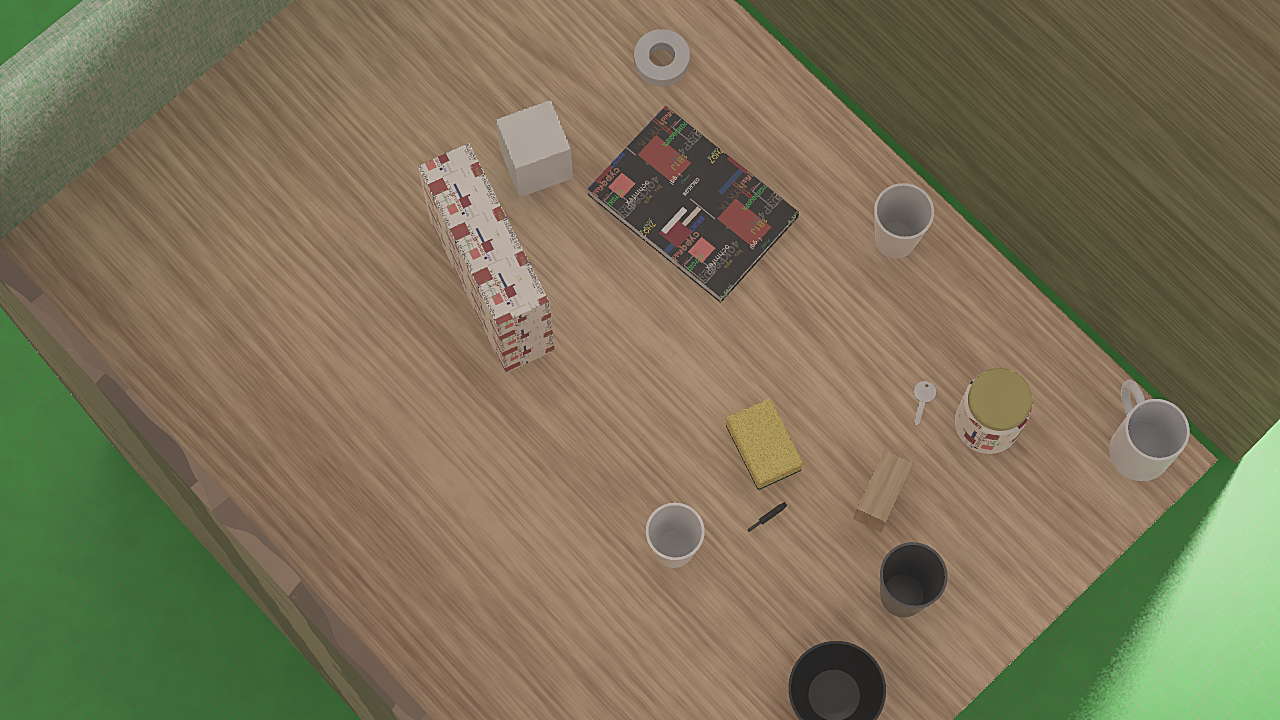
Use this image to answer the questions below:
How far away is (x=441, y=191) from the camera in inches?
101.08

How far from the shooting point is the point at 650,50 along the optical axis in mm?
2800

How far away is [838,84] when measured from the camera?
3.686 metres

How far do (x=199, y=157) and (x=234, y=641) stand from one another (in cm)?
93.1

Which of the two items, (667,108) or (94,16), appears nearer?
(94,16)

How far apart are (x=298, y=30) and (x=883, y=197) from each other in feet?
2.458

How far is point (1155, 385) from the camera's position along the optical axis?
3535mm

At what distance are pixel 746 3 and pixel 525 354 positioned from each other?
1.259 meters

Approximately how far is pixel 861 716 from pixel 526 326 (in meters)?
0.572

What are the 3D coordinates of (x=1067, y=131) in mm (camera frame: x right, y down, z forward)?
(586, -313, 3153)

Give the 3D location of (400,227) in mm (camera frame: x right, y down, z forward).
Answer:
(-286, -158, 2744)

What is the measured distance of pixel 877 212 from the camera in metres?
2.672

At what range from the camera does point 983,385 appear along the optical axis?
2576mm

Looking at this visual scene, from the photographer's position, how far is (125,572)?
3451 millimetres

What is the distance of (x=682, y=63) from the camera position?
2.789 m

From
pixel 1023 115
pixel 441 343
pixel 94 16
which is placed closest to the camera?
pixel 94 16
